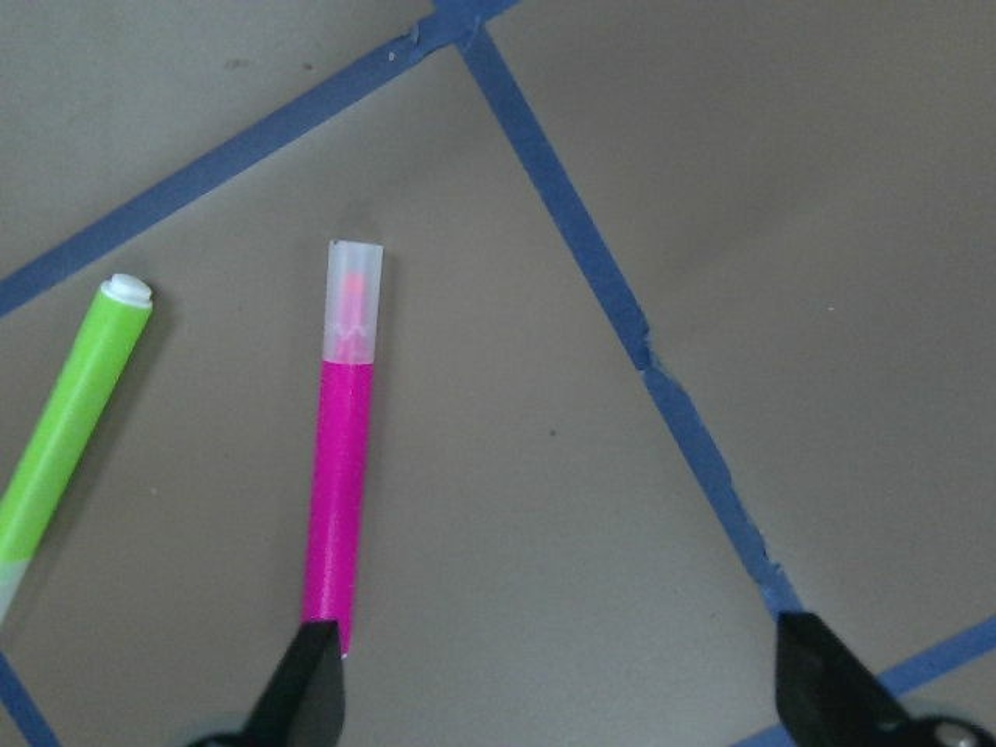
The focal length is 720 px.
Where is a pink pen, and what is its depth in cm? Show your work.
Pixel: (354, 263)
Opposite edges: (316, 445), (365, 449)
Apparent span = √((365 − 316)² + (449 − 445)²) = 49 px
Actual span ≈ 1.5 cm
Depth = focal length × actual span / apparent span = 720 × 1.5 / 49 = 22.0 cm
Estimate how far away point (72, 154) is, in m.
0.220
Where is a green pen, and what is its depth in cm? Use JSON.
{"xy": [119, 312], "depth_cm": 21.1}
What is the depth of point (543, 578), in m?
0.225
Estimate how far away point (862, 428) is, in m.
0.213
